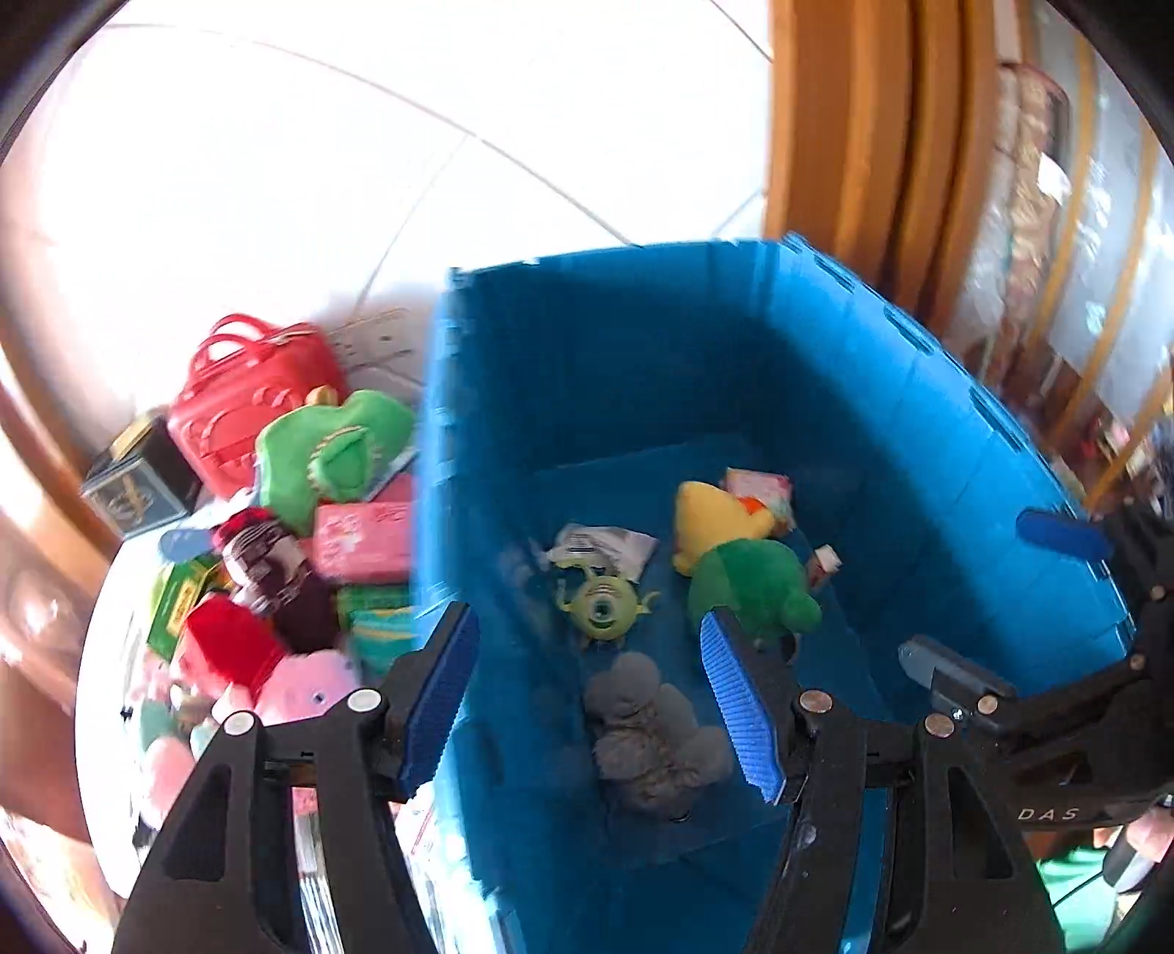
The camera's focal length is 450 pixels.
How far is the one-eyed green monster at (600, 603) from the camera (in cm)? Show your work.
Physical size: about 7.7 cm
Endpoints: (582, 645), (614, 575)
Apparent size = sqrt((614 - 582)^2 + (645 - 575)^2) = 77 px
Depth = focal length * physical size / apparent size = 450 * 7.7 / 77 = 45.0 cm
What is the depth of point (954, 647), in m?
0.26
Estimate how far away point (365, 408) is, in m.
0.49
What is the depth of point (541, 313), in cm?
44.3
